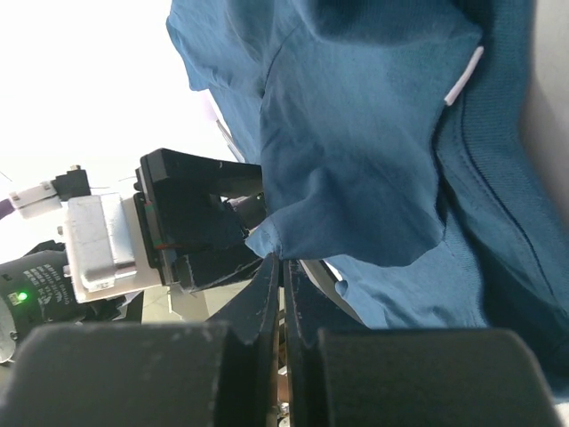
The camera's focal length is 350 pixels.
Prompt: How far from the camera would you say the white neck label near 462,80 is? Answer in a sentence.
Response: The depth is 0.090m.

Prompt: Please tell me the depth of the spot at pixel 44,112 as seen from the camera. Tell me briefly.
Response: Somewhere near 0.689m.

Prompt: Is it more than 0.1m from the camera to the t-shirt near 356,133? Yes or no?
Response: yes

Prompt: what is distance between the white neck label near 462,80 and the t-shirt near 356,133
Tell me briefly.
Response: Around 0.069m, point to point.

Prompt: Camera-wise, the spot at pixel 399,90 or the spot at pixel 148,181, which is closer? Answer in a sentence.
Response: Pretty sure it's the spot at pixel 399,90.

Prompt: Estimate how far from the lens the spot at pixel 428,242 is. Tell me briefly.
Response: Around 0.151m.

